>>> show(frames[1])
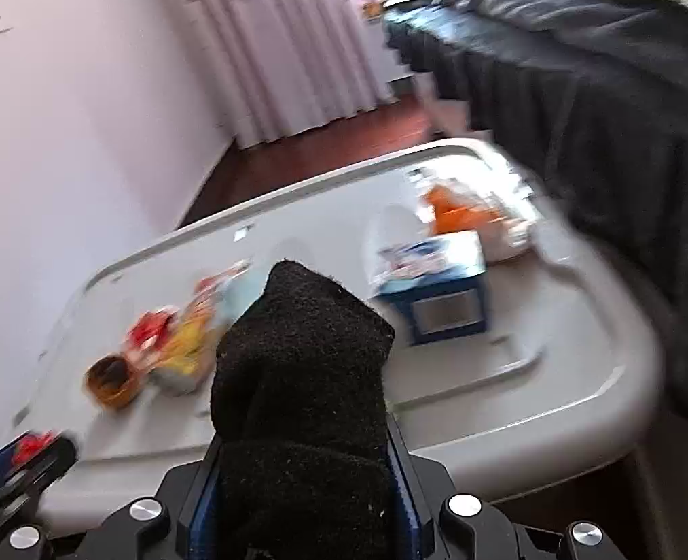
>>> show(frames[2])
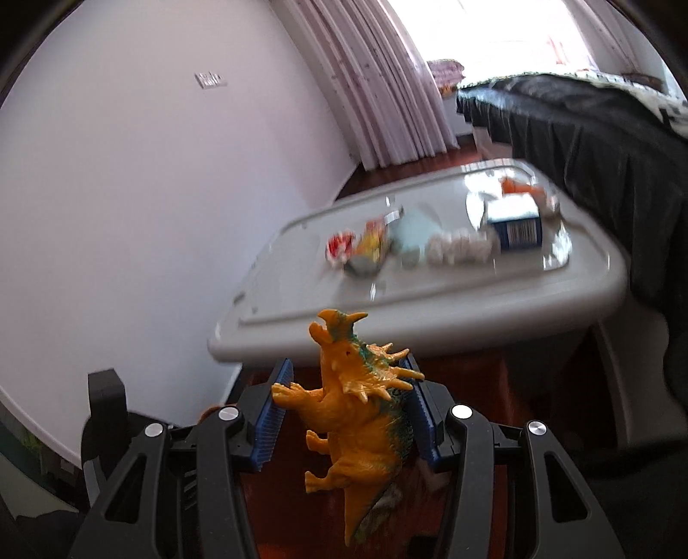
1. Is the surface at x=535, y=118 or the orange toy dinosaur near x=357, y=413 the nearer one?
The nearer one is the orange toy dinosaur near x=357, y=413.
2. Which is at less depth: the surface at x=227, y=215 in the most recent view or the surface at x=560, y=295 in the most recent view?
I'd say the surface at x=560, y=295 in the most recent view.
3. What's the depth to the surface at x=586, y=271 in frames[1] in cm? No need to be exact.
28 cm from the camera.
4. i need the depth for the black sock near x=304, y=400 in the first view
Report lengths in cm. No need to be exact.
It's roughly 9 cm from the lens.
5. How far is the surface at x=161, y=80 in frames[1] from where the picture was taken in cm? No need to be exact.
I'd estimate 151 cm.
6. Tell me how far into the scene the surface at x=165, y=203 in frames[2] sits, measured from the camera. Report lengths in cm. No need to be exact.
Roughly 59 cm from the viewpoint.
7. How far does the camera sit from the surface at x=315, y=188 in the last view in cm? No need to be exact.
It's 139 cm away.
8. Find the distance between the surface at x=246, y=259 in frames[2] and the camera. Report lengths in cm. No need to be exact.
Looks like 88 cm.
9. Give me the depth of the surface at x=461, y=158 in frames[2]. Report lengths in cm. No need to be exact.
It's about 162 cm away.
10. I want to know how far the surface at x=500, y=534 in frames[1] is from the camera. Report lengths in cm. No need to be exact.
It's 6 cm away.
